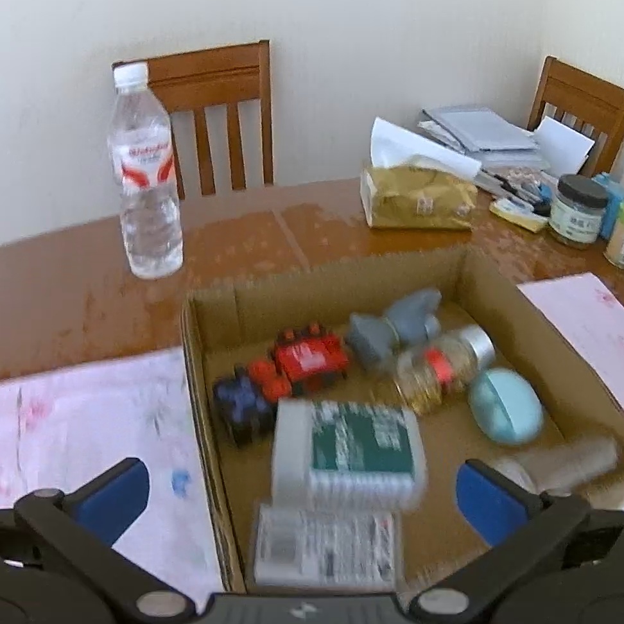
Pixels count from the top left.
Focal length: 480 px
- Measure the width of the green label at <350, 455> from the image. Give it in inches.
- 2.1 inches
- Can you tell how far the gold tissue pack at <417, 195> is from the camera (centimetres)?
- 52.0 centimetres
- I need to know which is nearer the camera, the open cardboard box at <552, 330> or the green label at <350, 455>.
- the green label
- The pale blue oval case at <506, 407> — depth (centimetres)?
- 30.1 centimetres
